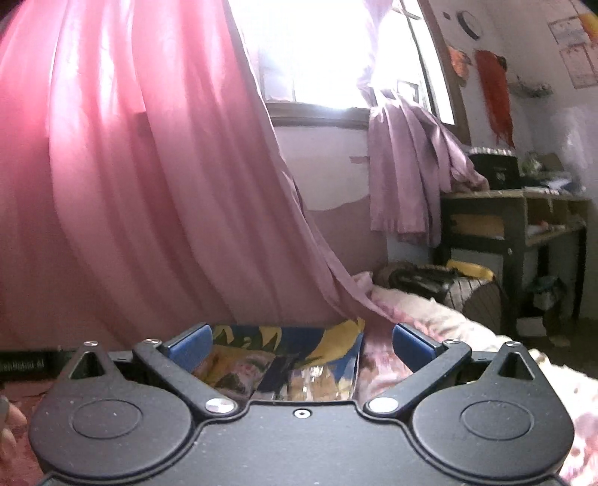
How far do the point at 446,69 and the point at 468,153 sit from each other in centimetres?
54.2

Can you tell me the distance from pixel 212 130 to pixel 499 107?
1.336 m

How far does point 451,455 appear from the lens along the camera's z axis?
0.037m

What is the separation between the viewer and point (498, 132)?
3.381 ft

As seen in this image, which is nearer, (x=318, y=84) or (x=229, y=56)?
(x=229, y=56)

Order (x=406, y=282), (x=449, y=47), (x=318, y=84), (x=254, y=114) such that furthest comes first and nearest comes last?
(x=449, y=47) → (x=318, y=84) → (x=406, y=282) → (x=254, y=114)

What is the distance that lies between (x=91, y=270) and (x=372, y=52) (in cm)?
109.2

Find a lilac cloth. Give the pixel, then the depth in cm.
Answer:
(407,168), 75.9 cm

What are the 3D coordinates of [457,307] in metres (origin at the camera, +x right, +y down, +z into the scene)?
(0.324, 0.102, 0.515)

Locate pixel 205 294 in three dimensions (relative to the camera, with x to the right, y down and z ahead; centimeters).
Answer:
(-22.7, 8.3, 62.6)

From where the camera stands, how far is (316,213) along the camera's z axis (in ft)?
2.544

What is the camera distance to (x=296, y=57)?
741 mm

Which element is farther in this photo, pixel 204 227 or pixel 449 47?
pixel 449 47

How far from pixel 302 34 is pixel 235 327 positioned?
94.6 centimetres

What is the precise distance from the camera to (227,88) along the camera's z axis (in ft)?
1.829

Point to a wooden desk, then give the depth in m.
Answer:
(516, 213), 0.581 m

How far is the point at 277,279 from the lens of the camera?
2.023 feet

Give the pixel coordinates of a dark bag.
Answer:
[422,279]

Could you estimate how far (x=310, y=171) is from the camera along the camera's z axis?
757 mm

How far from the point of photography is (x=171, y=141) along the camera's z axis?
1.645 feet
